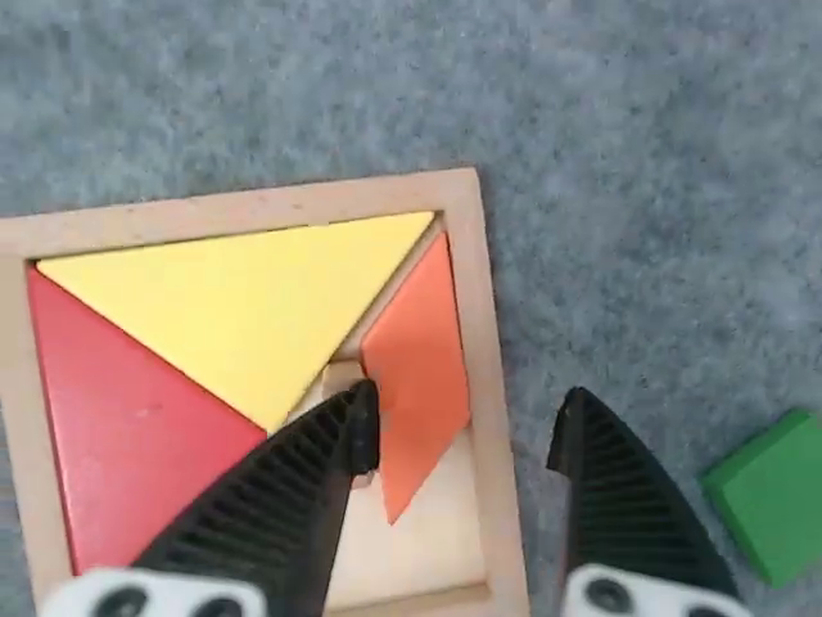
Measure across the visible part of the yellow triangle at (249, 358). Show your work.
True span ≈ 4.7 cm
Edge pixels: (234, 236), (258, 425)
Span in the image = √((258 - 234)² + (425 - 236)²) = 191 px
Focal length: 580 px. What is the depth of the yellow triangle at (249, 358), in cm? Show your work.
Distance = focal length × true span / span in the image = 580 × 4.7 / 191 = 14.3 cm
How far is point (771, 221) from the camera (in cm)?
17.1
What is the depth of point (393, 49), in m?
0.157
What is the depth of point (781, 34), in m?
0.170
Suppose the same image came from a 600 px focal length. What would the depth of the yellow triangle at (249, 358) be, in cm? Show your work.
Distance = focal length × true span / span in the image = 600 × 4.7 / 191 = 14.8 cm
